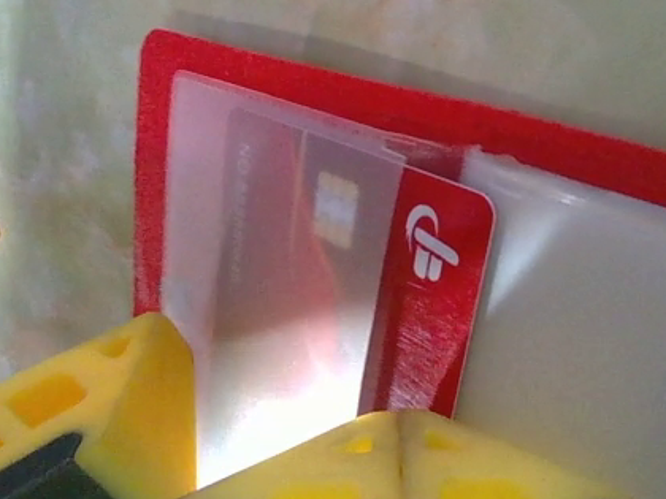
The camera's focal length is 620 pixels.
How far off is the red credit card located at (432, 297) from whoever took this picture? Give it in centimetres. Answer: 9.4 centimetres
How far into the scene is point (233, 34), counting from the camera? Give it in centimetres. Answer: 11.5 centimetres
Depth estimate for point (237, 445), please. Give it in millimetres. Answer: 138 millimetres
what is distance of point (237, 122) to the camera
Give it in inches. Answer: 4.5 inches
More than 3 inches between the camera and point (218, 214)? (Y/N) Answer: Y
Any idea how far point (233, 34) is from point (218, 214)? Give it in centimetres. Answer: 3.5 centimetres
